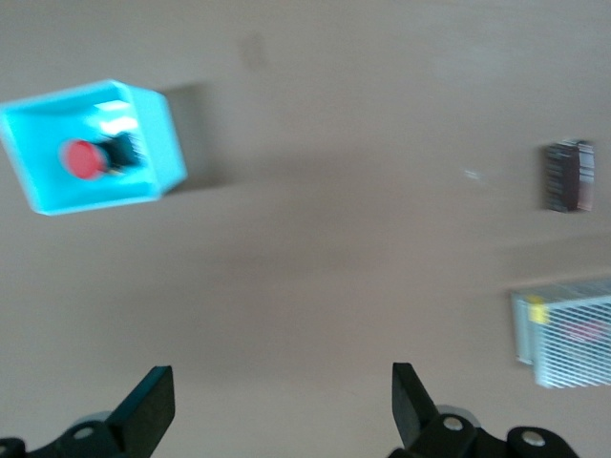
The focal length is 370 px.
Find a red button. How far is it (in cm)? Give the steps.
Location: (86, 161)
Endpoints: (65, 150), (105, 170)
Span in the image = sqrt((105 - 65)^2 + (170 - 150)^2) = 45 px
True span ≈ 4.0 cm
Depth = focal length * true span / span in the image = 370 * 4.0 / 45 = 32.9 cm
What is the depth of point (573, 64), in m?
0.317
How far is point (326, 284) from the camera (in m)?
0.437
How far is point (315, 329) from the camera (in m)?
0.463
